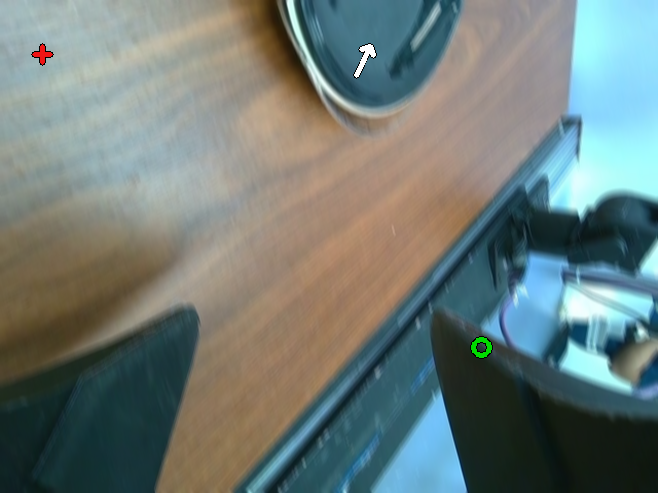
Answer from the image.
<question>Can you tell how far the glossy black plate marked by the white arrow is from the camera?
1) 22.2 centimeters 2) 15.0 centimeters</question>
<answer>1) 22.2 centimeters</answer>
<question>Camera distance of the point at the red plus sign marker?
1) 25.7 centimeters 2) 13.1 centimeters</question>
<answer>2) 13.1 centimeters</answer>
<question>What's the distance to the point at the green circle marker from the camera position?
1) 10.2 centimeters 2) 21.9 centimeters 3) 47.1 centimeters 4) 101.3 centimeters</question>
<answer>1) 10.2 centimeters</answer>
